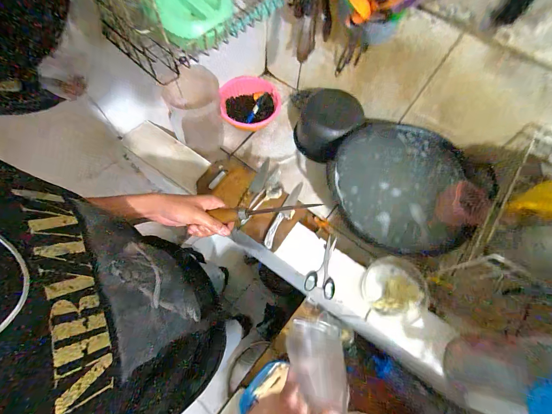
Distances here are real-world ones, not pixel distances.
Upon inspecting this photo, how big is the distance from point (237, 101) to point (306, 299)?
751 millimetres

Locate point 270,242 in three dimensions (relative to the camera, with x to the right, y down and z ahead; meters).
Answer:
(-0.013, 0.087, 0.629)

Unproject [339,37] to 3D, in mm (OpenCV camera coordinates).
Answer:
(186, -498, 757)

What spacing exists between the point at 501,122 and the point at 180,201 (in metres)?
0.841

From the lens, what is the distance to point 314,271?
2.050ft

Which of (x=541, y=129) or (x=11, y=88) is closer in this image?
(x=11, y=88)

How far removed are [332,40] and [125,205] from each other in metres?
0.743

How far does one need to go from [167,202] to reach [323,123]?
0.641m

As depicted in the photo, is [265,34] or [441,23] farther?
[265,34]

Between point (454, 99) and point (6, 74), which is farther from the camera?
point (454, 99)

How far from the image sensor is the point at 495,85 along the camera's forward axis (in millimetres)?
636

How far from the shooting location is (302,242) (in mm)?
650

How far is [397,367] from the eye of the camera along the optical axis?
0.741 metres

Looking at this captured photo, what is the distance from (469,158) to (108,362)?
884mm

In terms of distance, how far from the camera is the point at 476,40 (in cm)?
57.5

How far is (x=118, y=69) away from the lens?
2.112ft

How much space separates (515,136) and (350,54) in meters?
0.505

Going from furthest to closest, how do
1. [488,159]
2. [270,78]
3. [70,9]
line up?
[270,78], [488,159], [70,9]

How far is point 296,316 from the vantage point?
81.6 centimetres

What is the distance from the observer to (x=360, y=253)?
0.778 m

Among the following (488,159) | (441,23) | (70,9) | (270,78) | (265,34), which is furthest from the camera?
(270,78)

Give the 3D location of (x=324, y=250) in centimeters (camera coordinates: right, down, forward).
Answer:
(12.0, 11.0, 64.0)

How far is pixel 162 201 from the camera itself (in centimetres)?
43.1
